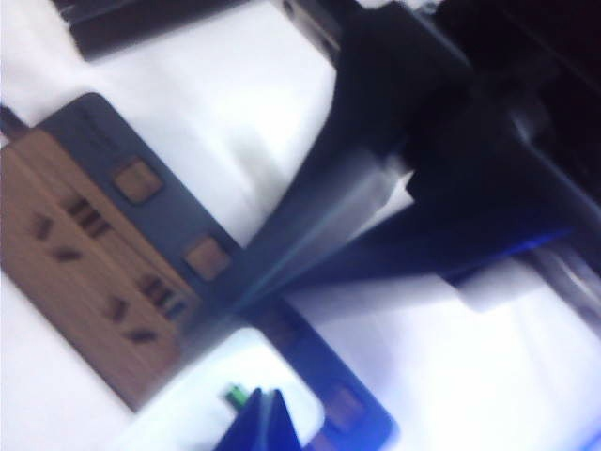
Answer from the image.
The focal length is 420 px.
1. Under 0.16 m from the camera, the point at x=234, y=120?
No.
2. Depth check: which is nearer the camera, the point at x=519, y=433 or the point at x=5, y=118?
point at x=5, y=118
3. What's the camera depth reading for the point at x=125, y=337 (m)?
0.163
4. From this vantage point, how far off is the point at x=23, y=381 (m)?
0.180
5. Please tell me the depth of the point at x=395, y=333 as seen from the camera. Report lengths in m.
0.219
